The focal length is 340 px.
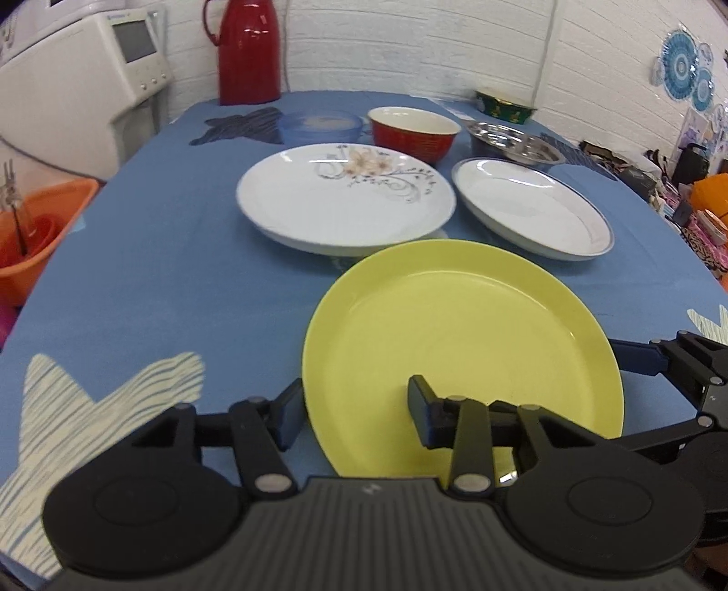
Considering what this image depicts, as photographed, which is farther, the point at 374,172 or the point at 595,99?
the point at 595,99

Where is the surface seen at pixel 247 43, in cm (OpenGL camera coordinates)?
(-25.1, 50.8, -48.5)

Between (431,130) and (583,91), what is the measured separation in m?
0.787

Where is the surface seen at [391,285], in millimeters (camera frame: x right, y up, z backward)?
(9, 10, -197)

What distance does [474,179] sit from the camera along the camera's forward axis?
0.333 m

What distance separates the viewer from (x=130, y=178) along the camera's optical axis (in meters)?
0.323

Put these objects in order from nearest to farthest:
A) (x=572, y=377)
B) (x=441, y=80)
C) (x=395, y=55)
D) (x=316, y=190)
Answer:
(x=572, y=377) → (x=316, y=190) → (x=395, y=55) → (x=441, y=80)

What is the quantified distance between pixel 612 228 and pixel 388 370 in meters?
0.375

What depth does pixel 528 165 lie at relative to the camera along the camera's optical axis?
1.176ft

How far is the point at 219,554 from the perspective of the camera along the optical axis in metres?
0.038

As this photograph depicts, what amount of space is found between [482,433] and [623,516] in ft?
0.144

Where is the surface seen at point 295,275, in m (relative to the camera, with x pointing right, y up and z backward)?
(-0.055, 0.019, -0.232)

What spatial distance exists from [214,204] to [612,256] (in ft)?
1.356

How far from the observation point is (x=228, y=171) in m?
0.338

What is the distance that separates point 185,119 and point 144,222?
15.63 inches

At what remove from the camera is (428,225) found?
0.831ft

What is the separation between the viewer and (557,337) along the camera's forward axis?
18.7 cm

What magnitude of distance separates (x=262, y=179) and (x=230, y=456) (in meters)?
0.231

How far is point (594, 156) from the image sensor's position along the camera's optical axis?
826 millimetres

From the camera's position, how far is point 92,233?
0.800 feet

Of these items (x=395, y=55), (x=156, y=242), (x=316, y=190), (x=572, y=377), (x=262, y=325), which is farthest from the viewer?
(x=395, y=55)

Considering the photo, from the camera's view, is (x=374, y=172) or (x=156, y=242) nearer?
(x=156, y=242)

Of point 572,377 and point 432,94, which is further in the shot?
point 432,94
